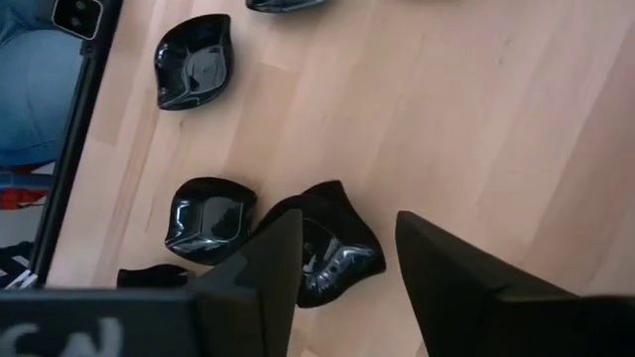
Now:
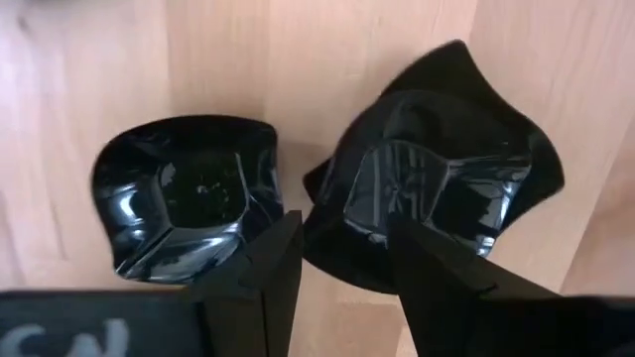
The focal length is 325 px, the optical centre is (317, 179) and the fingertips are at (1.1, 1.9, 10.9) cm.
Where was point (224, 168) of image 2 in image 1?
[234, 209]
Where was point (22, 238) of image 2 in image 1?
[135, 209]
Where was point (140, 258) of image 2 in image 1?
[177, 240]
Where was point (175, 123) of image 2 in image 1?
[218, 181]
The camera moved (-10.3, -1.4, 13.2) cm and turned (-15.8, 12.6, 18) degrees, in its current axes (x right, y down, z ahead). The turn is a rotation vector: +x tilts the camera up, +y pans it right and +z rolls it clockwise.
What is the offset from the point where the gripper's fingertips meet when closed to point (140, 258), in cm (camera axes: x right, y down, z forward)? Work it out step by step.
In image 1: (177, 240)
Lens distortion: small
Without the rotation = (177, 240) rotated by (15.8, -12.6, -18) degrees = (105, 208)
Shift in y = 208 - 258 = -50 px
Pixels from centre = 208 - 179 = 29 px
Depth = (focal length * move down - pixels from centre * move ahead) / shift = (325 * (-1.4) - 29 * 13.2) / (-50) = (-455 - 382.8) / (-50) = -837.8 / (-50) = 16.8 cm
Right of the camera: about -9.3 cm
Down from the camera: about 4.1 cm
Offset = (right, down, depth) - fingertips = (-9.3, 4.1, 16.8) - (1.1, 1.9, 10.9) = (-10.4, 2.2, 5.9) cm
Between the fingers? no
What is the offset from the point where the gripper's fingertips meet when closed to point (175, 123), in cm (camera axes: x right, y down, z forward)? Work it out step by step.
In image 1: (218, 181)
Lens distortion: small
Without the rotation = (218, 181) rotated by (15.8, -12.6, -18) degrees = (121, 133)
Shift in x = 121 - 175 = -54 px
Pixels from centre = 121 - 317 = -196 px
Depth = (focal length * move right - pixels from centre * move ahead) / shift = (325 * (-10.3) - (-196) * 13.2) / (-54) = (-3347.5 - (-2587.2)) / (-54) = -760.3 / (-54) = 14.1 cm
Right of the camera = (x - centre x) * depth / focal length = (175 - 317) * 14.1 / 325 = -6.2 cm
Down from the camera = (y - centre y) * depth / focal length = (123 - 179) * 14.1 / 325 = -2.4 cm
Offset = (right, down, depth) - fingertips = (-6.2, -2.4, 14.1) - (1.1, 1.9, 10.9) = (-7.3, -4.3, 3.2) cm
Between the fingers? no
